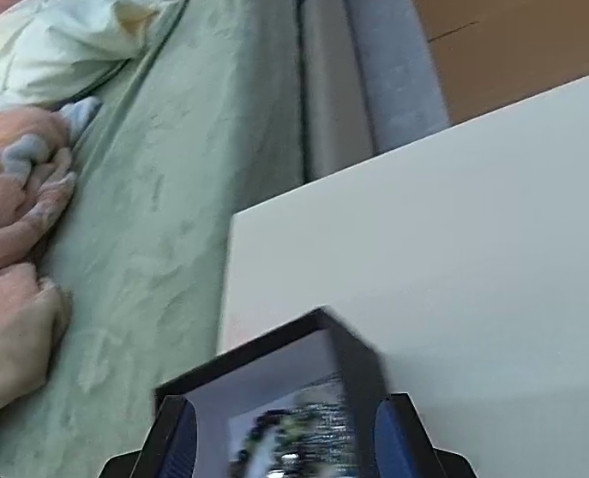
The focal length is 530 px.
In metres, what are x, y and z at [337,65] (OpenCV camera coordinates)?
(0.073, -0.295, 0.863)

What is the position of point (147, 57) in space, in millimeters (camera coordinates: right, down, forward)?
(-199, -250, 675)

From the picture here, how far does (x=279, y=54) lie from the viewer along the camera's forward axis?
642 millimetres

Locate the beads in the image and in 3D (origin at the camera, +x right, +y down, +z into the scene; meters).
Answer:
(301, 476), at (0.004, 0.112, 0.232)

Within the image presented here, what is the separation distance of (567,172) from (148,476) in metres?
0.25

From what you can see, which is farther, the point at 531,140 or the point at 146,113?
the point at 146,113

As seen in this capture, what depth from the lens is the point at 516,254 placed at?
0.806ft

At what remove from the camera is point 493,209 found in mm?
266

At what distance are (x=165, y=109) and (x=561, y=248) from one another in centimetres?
46.3

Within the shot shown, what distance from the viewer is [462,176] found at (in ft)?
0.95

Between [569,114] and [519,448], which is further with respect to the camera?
[569,114]

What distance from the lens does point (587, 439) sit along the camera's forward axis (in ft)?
0.60

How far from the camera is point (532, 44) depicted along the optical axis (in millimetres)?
900

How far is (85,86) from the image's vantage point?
2.408ft

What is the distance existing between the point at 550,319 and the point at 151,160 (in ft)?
1.39

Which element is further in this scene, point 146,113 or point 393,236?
point 146,113

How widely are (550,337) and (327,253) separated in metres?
0.14

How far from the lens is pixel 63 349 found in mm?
441
